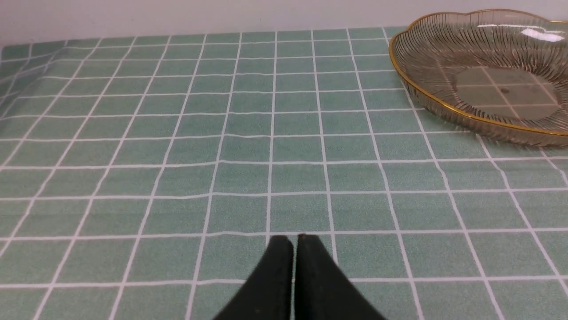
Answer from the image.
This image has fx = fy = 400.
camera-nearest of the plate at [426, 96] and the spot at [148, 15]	The plate at [426, 96].
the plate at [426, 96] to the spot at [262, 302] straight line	0.315 m.
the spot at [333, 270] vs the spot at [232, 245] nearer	The spot at [333, 270].
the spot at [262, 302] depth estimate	0.078 m.
